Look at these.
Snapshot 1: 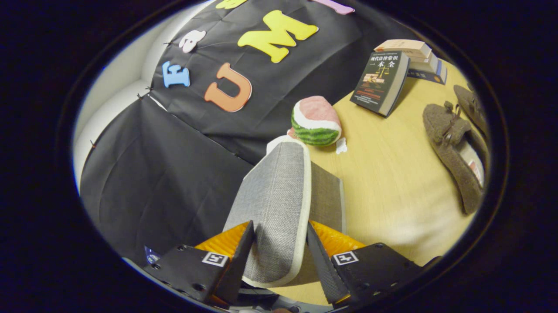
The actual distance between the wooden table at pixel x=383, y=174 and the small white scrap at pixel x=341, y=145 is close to 18.9 centimeters.
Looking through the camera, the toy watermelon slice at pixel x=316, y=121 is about 37.7 centimeters away.
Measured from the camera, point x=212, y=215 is 76.0 centimeters away.
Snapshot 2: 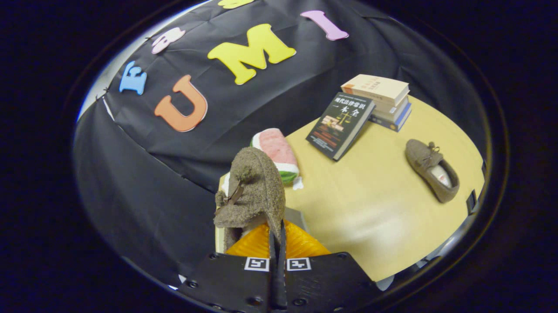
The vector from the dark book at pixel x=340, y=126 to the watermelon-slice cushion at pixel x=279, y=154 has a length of 23.9 centimeters.
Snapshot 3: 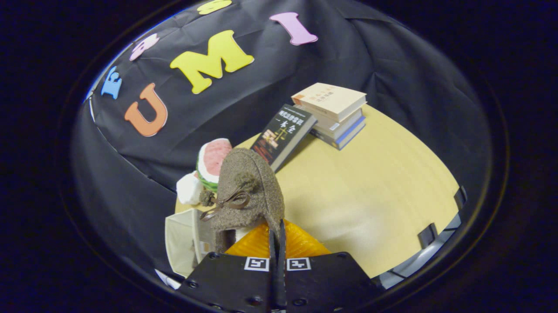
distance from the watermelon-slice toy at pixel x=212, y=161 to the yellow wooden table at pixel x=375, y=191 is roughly 53.2 centimeters
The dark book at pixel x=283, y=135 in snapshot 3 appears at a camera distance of 46.1 centimeters.
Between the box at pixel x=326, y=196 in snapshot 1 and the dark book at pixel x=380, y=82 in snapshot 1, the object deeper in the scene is the dark book.
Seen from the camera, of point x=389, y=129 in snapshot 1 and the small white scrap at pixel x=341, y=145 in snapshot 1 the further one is the small white scrap at pixel x=341, y=145 in snapshot 1.
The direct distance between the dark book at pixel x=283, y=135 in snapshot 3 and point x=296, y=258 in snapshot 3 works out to 42.7 centimeters.
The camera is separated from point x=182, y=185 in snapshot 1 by 71.8 centimeters.
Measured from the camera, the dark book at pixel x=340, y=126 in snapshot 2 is 44.9 centimeters away.
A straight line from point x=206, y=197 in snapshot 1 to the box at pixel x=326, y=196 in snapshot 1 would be 82.8 centimeters long.
